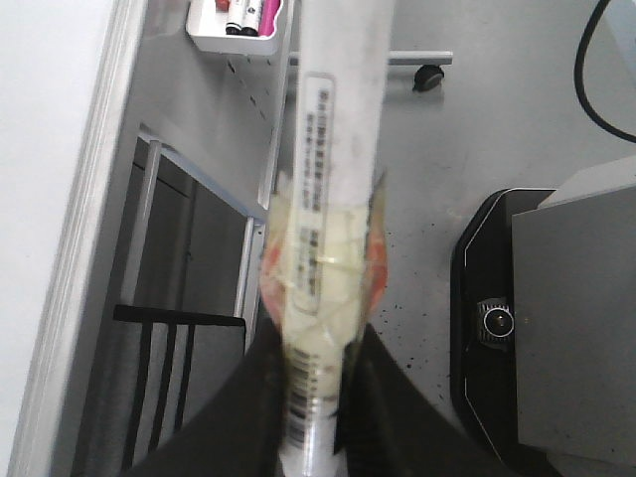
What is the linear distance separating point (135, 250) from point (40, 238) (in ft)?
0.418

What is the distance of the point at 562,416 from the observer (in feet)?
2.098

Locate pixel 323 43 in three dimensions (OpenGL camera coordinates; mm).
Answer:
(1, 27, -77)

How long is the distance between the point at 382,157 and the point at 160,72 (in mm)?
769

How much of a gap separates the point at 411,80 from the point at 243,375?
1143 millimetres

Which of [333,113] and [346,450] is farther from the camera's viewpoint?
[346,450]

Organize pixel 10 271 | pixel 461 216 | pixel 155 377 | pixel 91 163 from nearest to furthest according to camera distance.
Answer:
pixel 10 271, pixel 91 163, pixel 155 377, pixel 461 216

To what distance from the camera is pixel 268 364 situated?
90mm

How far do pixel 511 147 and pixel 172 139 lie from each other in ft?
2.819

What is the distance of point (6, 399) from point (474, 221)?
890mm

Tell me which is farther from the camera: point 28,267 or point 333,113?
point 28,267

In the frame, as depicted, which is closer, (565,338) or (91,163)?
(91,163)

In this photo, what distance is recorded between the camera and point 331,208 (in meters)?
0.085

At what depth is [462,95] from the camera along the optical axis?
3.677 feet

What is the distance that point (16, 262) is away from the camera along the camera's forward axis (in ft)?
0.816

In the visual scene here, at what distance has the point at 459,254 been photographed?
3.123 ft

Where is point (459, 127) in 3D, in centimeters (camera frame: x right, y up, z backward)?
(31.7, 20.4, -110.5)

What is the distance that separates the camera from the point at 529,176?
41.53 inches

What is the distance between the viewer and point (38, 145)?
0.260 metres

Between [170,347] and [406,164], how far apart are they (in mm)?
787

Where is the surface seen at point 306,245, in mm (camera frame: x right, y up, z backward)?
(-2, -5, -88)

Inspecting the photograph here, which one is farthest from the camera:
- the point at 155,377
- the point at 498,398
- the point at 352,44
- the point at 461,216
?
the point at 461,216

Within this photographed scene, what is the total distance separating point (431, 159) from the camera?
1098mm
